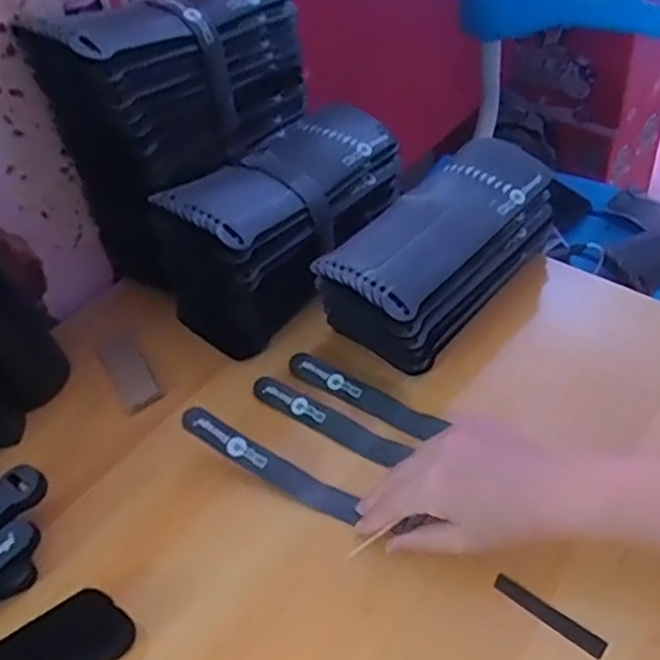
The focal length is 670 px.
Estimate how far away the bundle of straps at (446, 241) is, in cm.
54.1
